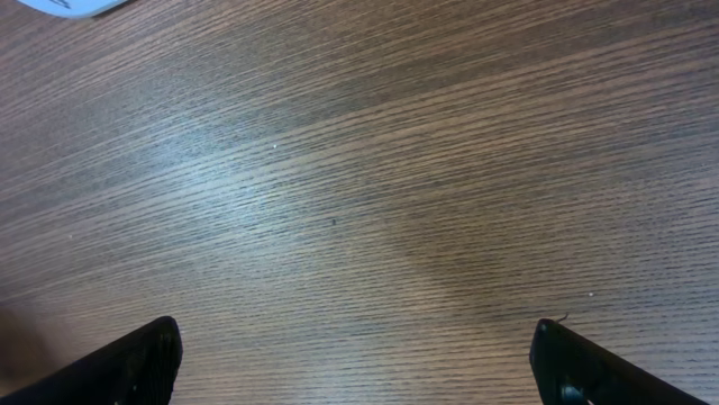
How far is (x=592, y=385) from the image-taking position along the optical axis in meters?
0.071

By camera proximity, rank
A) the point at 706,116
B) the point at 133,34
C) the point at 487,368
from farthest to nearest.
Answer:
1. the point at 133,34
2. the point at 487,368
3. the point at 706,116

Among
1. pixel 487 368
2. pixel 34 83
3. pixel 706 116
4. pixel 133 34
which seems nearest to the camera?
pixel 706 116

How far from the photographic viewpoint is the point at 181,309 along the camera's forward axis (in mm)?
198

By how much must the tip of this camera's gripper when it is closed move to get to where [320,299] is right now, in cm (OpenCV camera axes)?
(-1.7, 1.2, 8.0)

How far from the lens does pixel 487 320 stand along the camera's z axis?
0.156m

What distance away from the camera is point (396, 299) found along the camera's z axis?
0.165m

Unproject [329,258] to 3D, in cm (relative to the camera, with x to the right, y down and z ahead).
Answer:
(-1.2, 2.6, 17.1)

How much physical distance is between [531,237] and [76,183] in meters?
0.240

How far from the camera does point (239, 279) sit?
185 millimetres

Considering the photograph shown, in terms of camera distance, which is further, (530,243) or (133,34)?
(133,34)

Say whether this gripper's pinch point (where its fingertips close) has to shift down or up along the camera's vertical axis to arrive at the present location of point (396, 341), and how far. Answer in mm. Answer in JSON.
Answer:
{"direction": "down", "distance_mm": 29}

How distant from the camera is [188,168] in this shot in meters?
0.185

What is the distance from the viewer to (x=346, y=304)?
0.172m

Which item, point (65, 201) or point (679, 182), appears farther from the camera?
point (65, 201)

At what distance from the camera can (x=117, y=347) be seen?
0.241 feet

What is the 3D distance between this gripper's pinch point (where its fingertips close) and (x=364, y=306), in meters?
0.076

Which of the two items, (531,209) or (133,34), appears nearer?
(531,209)

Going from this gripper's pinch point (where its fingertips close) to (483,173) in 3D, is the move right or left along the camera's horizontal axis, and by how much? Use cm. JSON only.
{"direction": "right", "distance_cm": 5.2}

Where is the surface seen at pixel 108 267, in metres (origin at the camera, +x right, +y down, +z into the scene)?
(-0.143, 0.038, 0.208)

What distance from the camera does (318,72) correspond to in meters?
0.161

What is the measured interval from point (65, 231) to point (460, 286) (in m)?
0.225

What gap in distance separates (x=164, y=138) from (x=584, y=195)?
19.5cm

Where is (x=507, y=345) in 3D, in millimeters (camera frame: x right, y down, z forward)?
(65, 61, 155)

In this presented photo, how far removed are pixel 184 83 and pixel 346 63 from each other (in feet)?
0.275

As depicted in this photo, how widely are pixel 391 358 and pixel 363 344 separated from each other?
0.014 meters
